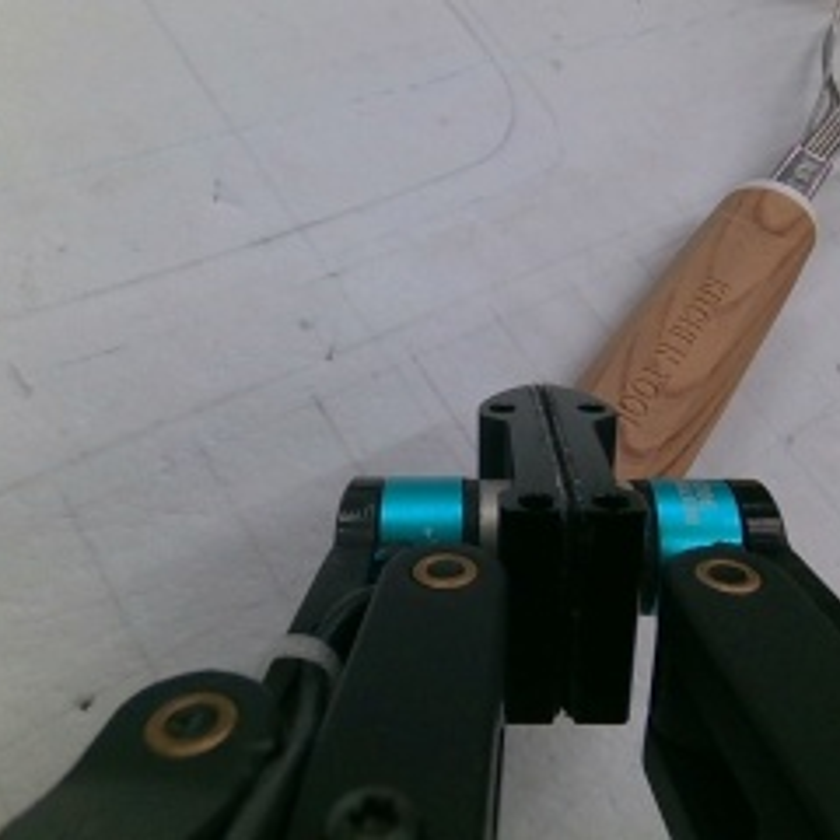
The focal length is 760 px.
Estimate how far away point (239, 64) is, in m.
0.151
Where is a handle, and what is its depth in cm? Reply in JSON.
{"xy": [673, 362], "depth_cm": 12.5}
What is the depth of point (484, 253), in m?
0.149
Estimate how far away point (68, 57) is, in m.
0.139
